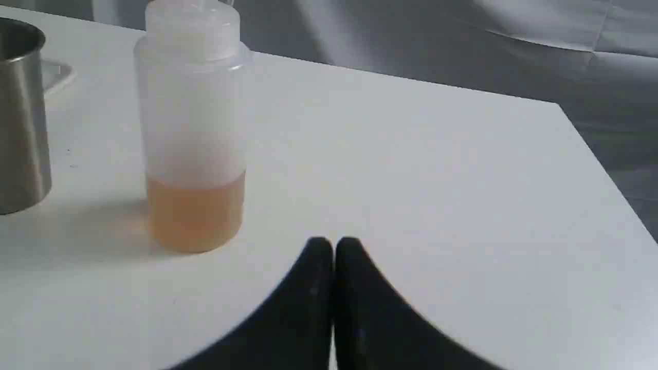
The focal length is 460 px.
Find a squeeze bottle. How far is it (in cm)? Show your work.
Pixel: (192, 143)
Edge pixels: (142, 126), (242, 126)
Size in pixels = 242 - 142 = 100 px
Physical size ≈ 6.3 cm
Distance = focal length * physical size / size in pixels = 460 * 6.3 / 100 = 29.0 cm
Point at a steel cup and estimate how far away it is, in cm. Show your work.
Pixel: (20, 117)
Edge pixels: (25, 23), (25, 208)
Size in pixels = 208 - 23 = 185 px
Physical size ≈ 13.7 cm
Distance = focal length * physical size / size in pixels = 460 * 13.7 / 185 = 34.1 cm
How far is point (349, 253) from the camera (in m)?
0.106
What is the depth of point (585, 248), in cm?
43.8
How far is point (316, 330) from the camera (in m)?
0.074
